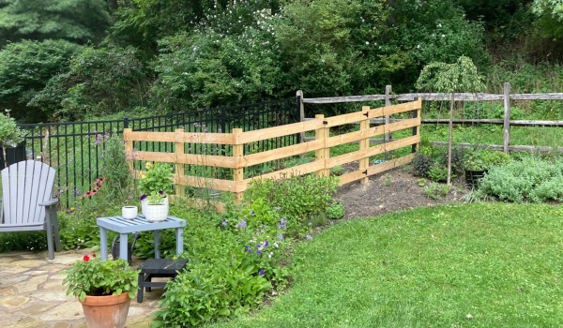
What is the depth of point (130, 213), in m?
4.801
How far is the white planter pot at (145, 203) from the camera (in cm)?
471.5
